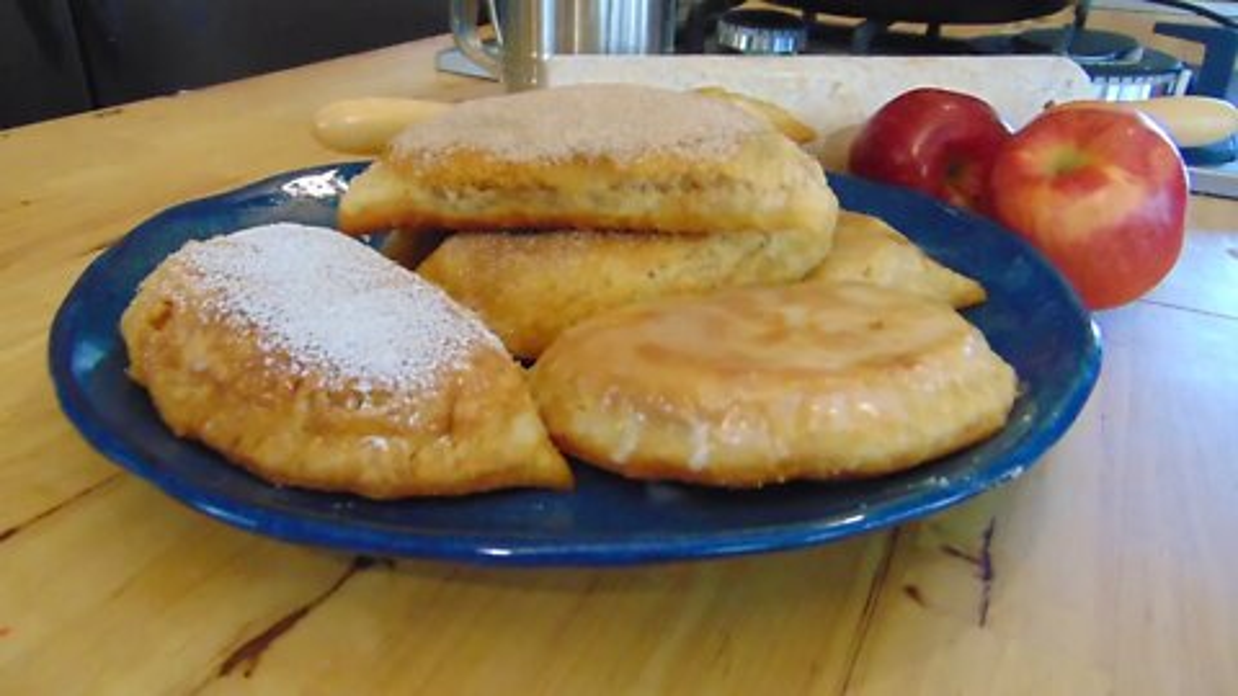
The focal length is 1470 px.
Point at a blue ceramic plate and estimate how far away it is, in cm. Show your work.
Position in the image: (602, 498)
Endpoints: (68, 413), (1074, 413)
Span in the image = 1074 - 68 = 1006 px
Actual span ~ 27.5 cm
Depth = focal length * actual span / span in the image = 1470 * 27.5 / 1006 = 40.2 cm
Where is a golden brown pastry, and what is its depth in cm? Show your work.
Position in the image: (591, 168)
Endpoints: (354, 179), (818, 168)
Span in the image = sqrt((818 - 354)**2 + (179 - 168)**2) = 464 px
Actual span ~ 15.5 cm
Depth = focal length * actual span / span in the image = 1470 * 15.5 / 464 = 49.1 cm
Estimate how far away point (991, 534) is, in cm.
44.3
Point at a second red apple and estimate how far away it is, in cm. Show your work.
Position in the image: (932, 145)
Endpoints: (852, 143), (999, 148)
Span in the image = sqrt((999 - 852)**2 + (148 - 143)**2) = 147 px
Actual span ~ 6.6 cm
Depth = focal length * actual span / span in the image = 1470 * 6.6 / 147 = 66.0 cm
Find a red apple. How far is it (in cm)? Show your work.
Position in the image: (1094, 199)
Endpoints: (1025, 127), (1167, 271)
Span in the image = sqrt((1167 - 1025)**2 + (271 - 127)**2) = 202 px
Actual span ~ 8.1 cm
Depth = focal length * actual span / span in the image = 1470 * 8.1 / 202 = 58.9 cm
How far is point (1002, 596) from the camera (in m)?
0.42
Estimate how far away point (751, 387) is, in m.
0.40
